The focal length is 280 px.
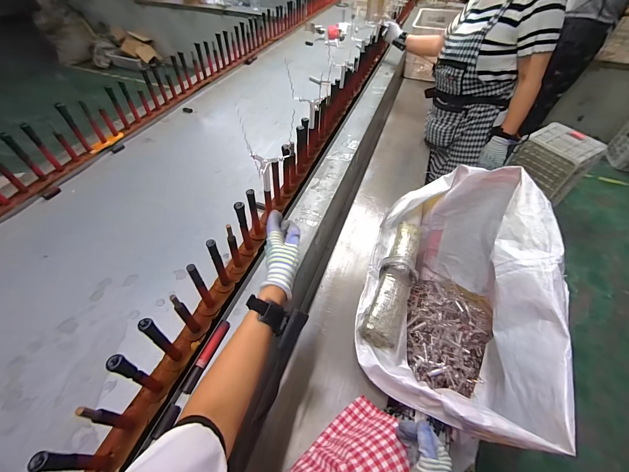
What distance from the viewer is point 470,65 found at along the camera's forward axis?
103.9 centimetres

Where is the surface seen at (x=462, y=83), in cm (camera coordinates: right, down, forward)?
(58.1, -59.6, 108.4)

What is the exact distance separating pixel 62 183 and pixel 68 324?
46.5 cm

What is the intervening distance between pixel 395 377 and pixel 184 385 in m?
0.413

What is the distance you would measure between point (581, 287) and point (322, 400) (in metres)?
1.842

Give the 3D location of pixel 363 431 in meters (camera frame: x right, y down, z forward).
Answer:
(0.098, 0.387, 0.548)

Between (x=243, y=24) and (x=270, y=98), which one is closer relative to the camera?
(x=270, y=98)

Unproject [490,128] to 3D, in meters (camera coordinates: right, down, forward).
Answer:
(0.722, -0.440, 1.134)

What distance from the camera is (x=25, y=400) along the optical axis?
1.471 feet

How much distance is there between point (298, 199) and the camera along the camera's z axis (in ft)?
2.586

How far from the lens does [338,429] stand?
1.933 feet

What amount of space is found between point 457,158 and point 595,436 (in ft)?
4.063

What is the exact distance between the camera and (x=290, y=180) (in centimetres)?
78.4

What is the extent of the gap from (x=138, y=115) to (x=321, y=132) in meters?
0.645

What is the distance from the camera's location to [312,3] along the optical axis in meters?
2.085

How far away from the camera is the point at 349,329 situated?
73.9 cm

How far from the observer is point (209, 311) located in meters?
0.538

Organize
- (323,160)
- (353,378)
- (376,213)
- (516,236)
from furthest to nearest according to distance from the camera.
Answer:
1. (376,213)
2. (323,160)
3. (516,236)
4. (353,378)

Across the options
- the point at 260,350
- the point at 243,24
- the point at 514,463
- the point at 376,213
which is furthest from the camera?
the point at 243,24

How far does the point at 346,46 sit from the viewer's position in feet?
5.647

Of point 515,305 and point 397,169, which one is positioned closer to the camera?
point 515,305

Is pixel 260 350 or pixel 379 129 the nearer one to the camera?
pixel 260 350

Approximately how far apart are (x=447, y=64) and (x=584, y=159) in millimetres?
1182
